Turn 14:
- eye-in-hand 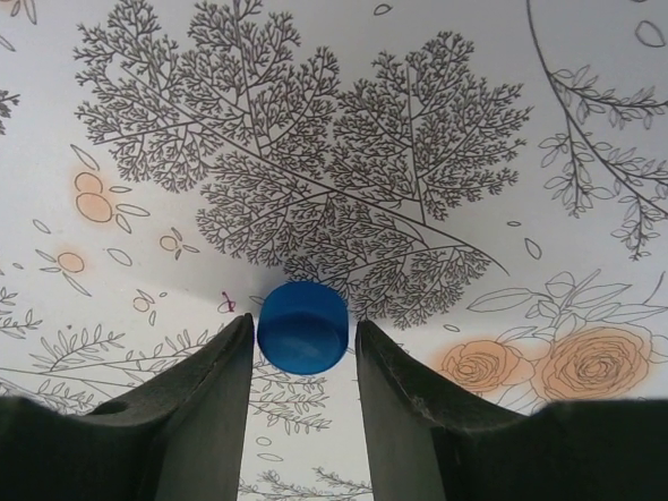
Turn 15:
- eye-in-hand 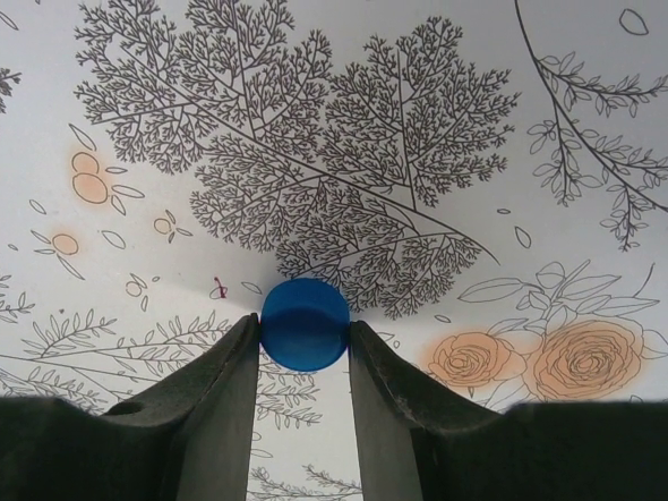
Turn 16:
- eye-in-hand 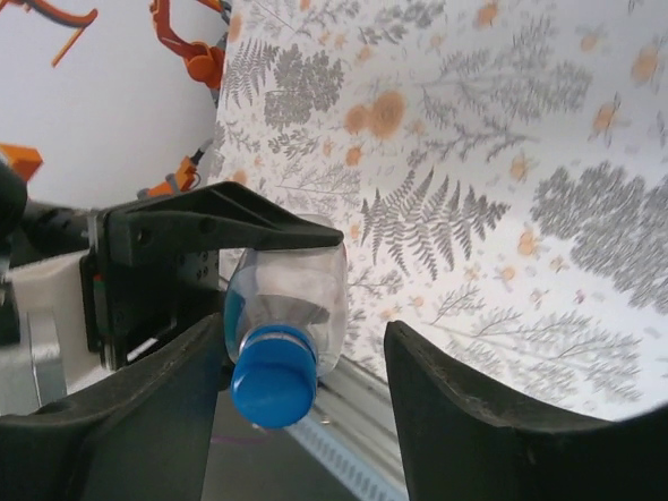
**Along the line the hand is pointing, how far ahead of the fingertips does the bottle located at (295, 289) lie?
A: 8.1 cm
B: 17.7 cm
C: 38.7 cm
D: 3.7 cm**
D

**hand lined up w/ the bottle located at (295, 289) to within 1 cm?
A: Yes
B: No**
B

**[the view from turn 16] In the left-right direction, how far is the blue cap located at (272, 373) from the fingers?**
Left by 1.1 cm.

